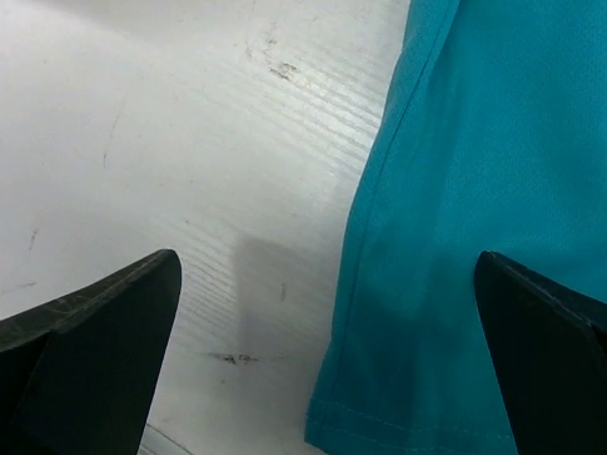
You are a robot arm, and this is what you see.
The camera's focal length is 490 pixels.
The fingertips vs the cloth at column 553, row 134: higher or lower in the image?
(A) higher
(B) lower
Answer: (B)
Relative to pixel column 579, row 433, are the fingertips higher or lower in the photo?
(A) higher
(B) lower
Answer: (A)
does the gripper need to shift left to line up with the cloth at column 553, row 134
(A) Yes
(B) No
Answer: (B)
